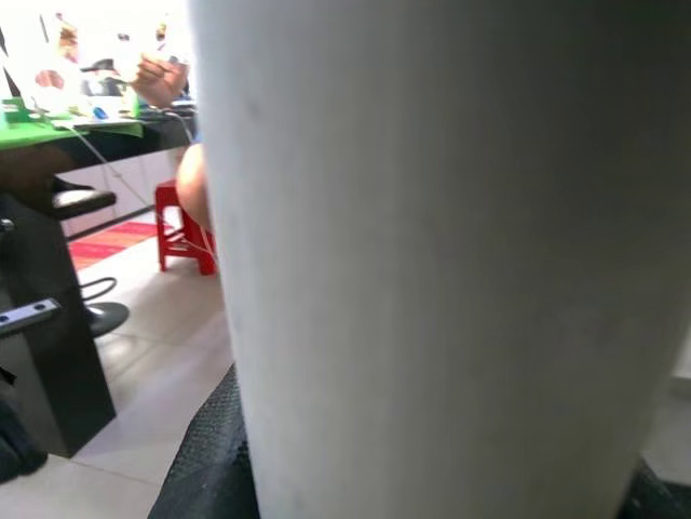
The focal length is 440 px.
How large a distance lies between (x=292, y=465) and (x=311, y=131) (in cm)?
4.6

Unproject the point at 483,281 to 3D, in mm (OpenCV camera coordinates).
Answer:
(15, 3, 46)

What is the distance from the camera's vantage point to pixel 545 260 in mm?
45

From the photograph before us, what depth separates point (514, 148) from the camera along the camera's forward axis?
0.136 ft

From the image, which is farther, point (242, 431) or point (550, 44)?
point (242, 431)

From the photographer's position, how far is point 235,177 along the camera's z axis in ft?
0.17

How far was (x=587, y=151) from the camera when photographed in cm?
4.1

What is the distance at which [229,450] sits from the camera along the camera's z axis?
0.213 ft

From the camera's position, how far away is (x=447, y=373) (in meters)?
0.05

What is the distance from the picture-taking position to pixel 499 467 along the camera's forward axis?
55 mm

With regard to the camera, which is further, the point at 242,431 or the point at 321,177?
the point at 242,431

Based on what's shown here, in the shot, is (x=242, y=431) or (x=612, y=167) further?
(x=242, y=431)

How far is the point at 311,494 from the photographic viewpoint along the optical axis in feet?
0.20

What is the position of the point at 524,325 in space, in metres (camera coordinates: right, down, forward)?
(0.020, 0.008, 0.048)

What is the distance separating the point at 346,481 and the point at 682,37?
0.06 metres

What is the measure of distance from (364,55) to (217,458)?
2.27 inches

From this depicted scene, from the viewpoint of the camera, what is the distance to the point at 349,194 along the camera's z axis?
4.7 cm

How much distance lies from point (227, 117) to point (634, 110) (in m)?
0.04

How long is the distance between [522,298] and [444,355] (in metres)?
0.01

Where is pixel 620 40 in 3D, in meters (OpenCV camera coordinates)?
(0.025, -0.019, 0.039)
